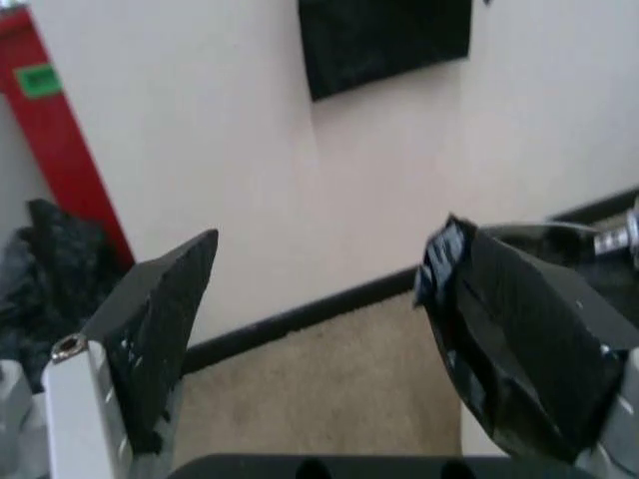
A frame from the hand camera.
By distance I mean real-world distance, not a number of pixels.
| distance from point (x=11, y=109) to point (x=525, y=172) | 112.3 cm |
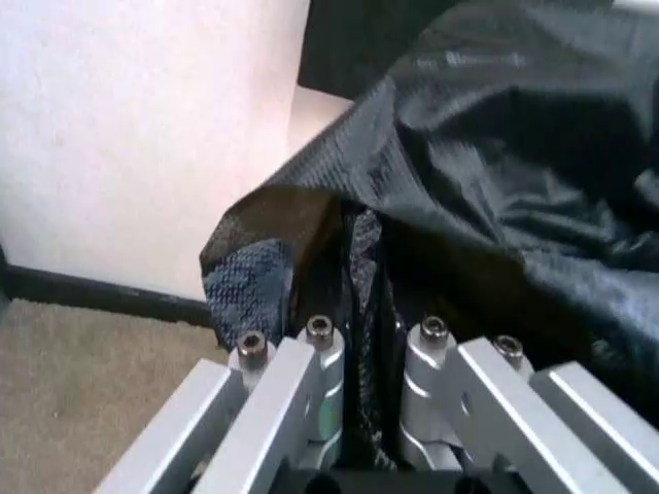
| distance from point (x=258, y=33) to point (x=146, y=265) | 34.9 cm |
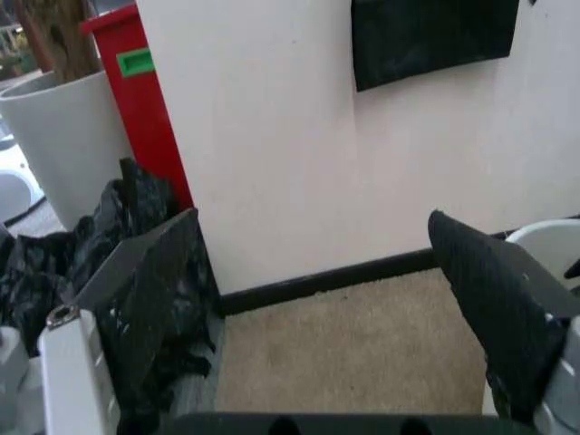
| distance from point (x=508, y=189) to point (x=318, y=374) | 59.4 cm |
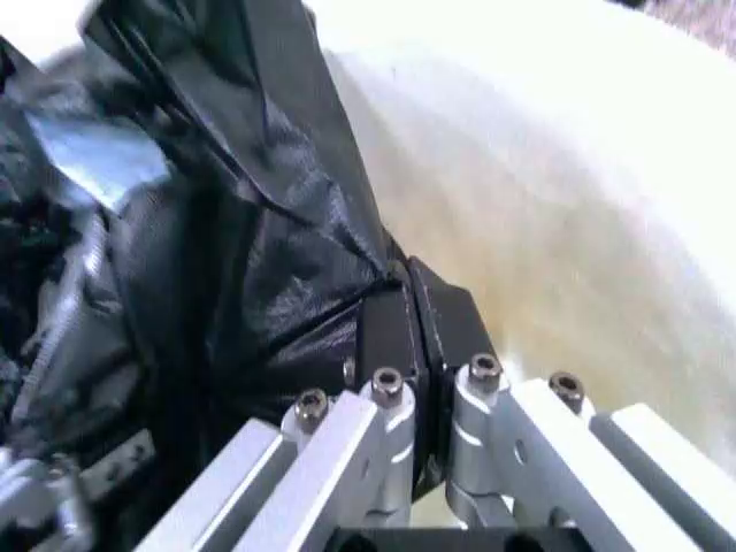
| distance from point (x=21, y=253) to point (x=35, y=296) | 6.2 cm |
